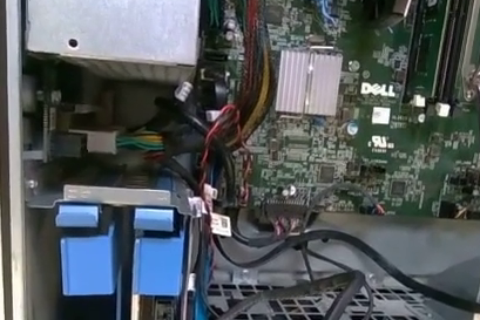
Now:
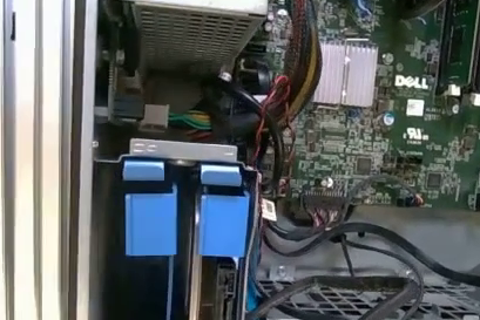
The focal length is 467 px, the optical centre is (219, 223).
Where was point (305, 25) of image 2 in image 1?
[257, 46]
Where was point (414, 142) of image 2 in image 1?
[379, 150]
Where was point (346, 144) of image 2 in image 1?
[310, 153]
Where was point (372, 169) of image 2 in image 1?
[335, 177]
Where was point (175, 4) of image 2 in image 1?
[101, 55]
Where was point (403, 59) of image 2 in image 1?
[369, 66]
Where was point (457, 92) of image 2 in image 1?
[421, 102]
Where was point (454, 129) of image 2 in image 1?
[420, 137]
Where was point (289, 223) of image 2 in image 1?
[253, 228]
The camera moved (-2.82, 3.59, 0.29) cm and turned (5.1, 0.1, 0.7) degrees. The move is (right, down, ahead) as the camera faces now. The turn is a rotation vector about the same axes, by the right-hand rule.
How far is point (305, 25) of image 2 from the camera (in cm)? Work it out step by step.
Match in image 1: (257, 46)
Lens distortion: small
With the camera's turn undone = (257, 46) rotated by (-5.1, -0.1, -0.7) degrees = (253, 92)
Shift in y = 92 - 25 = 67 px
Pixels from centre = 92 - 223 = -131 px
Depth = (focal length · move down - pixels from centre · move ahead) / shift = (467 · 3.59 - (-131) · 0.29) / 67 = (1676.53 - (-37.99)) / 67 = 1714.52 / 67 = 25.6 cm
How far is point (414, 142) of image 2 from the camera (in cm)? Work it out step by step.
Match in image 1: (379, 150)
Lens distortion: small
With the camera's turn undone = (379, 150) rotated by (-5.1, -0.1, -0.7) degrees = (376, 190)
Shift in y = 190 - 142 = 48 px
Pixels from centre = 190 - 223 = -33 px
Depth = (focal length · move down - pixels from centre · move ahead) / shift = (467 · 3.59 - (-33) · 0.29) / 48 = (1676.53 - (-9.57)) / 48 = 1686.1 / 48 = 35.1 cm
